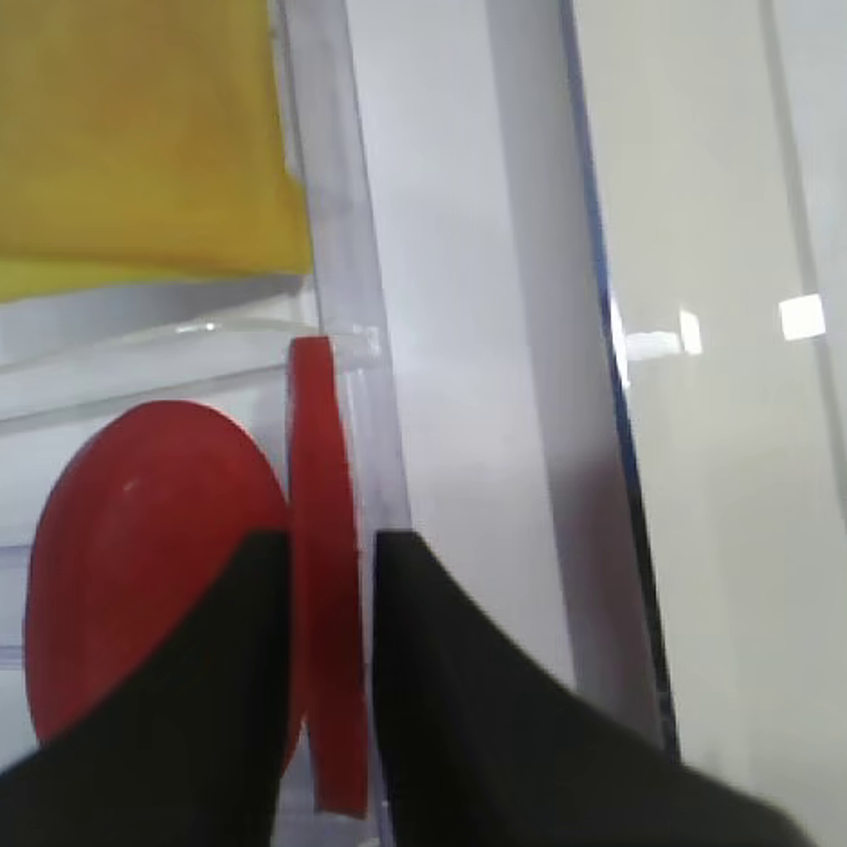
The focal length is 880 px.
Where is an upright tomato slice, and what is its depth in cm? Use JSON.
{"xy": [330, 541], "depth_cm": 11.4}
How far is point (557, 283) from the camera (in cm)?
18.6
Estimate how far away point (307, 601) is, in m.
0.110
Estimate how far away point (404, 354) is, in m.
0.202
